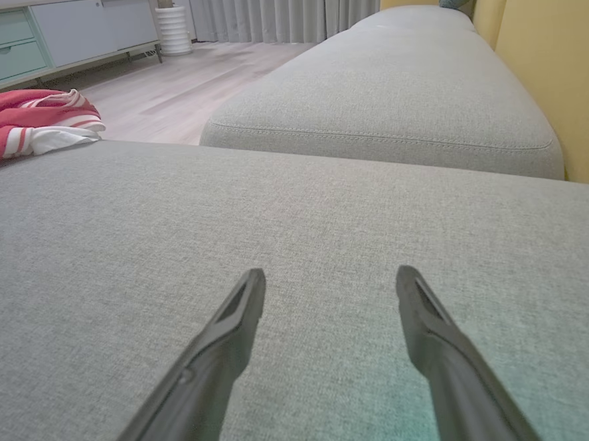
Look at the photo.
Which one's further back, the pale cabinet at [19, 32] or point [440, 81]? -> the pale cabinet at [19, 32]
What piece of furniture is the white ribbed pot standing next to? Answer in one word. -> Cabinet
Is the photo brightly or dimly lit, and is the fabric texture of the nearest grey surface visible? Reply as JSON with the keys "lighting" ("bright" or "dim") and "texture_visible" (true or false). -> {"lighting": "bright", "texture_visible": true}
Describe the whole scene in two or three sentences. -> The view looks across grey upholstered seating in a room, with two dark gripper fingers reaching in from the bottom. A red and white striped cloth lies at the left, and a yellow upholstered surface rises at the right. A low cabinet, a white ribbed pot and grey curtains are in the background on a pale wood-look floor.
